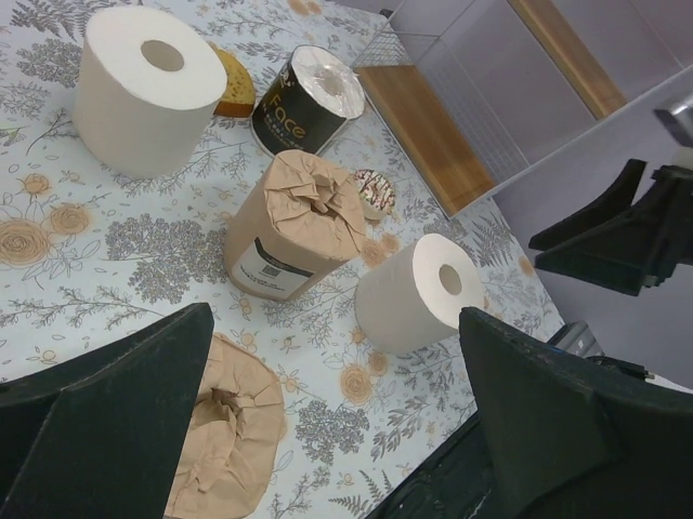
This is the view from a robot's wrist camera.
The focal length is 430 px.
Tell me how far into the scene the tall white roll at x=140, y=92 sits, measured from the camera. About 32.3 cm.
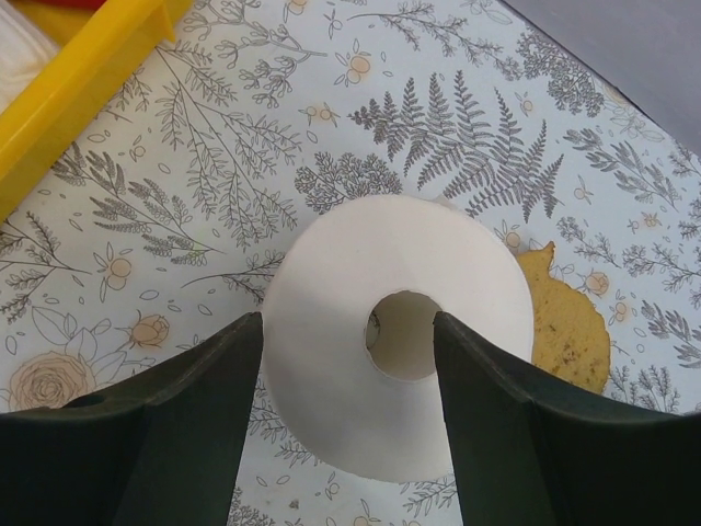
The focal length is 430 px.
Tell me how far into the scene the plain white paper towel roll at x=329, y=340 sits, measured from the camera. About 15.5 cm.
